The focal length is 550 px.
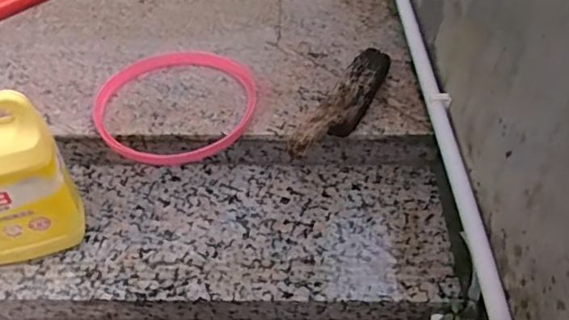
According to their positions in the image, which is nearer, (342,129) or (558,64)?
(558,64)

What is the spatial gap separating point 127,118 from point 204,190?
169mm

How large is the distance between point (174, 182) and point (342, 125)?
0.283 m

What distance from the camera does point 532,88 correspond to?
568 mm

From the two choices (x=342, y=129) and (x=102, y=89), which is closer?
(x=342, y=129)

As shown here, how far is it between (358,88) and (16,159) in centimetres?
48.1

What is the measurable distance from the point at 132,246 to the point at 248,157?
223 millimetres

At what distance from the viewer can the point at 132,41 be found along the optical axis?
1.002 metres

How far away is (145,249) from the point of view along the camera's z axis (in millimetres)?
785

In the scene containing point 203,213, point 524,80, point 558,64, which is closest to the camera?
point 558,64

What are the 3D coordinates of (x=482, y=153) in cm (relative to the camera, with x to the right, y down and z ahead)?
(25.3, -0.8, 70.2)

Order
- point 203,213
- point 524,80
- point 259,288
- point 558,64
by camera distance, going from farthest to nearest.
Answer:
point 203,213 → point 259,288 → point 524,80 → point 558,64

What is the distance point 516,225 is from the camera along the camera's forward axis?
60.1 centimetres

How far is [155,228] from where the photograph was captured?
0.809 metres

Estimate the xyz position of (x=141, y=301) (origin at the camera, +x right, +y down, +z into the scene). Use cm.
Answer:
(-19.3, 19.1, 73.8)

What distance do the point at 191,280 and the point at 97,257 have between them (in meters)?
0.145

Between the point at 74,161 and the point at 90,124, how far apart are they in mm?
79

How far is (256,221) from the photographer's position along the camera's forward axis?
81.4 centimetres

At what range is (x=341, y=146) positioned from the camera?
2.769 ft

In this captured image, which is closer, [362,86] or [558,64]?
[558,64]

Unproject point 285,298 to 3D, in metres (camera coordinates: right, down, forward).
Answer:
(0.002, 0.184, 0.729)

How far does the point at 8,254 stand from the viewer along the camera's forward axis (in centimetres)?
75.3

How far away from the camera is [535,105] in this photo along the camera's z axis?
564 millimetres
